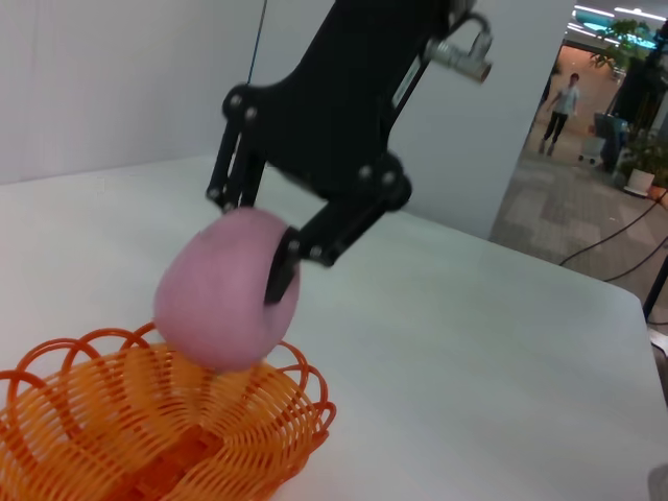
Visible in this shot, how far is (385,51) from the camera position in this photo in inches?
8.47

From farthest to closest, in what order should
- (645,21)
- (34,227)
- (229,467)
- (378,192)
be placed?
(645,21) → (34,227) → (229,467) → (378,192)

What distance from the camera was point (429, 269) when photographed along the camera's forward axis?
0.627 m

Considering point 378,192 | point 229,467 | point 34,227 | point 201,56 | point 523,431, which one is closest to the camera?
point 378,192

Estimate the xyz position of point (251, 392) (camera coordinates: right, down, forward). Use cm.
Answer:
(-3.8, 6.9, 31.6)

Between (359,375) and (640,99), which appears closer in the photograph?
(359,375)

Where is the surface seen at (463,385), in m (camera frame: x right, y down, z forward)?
(0.091, 0.088, 0.423)

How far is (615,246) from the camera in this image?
2.852m

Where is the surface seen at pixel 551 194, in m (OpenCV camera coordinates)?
(1.230, -0.323, 3.505)

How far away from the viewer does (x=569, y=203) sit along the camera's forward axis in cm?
340.9

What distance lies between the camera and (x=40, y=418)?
263 mm

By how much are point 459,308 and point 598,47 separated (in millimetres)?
3640

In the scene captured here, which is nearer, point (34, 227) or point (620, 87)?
point (34, 227)

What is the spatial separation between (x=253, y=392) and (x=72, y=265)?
0.201m

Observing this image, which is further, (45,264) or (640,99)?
(640,99)

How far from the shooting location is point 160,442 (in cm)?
28.4

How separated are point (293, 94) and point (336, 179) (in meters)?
0.033

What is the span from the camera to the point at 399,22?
21.4 cm

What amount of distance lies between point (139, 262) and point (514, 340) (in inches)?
11.79

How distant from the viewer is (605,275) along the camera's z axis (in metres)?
2.419

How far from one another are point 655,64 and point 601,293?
3484 millimetres

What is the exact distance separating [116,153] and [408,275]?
1.080 feet

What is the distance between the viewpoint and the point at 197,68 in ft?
2.436
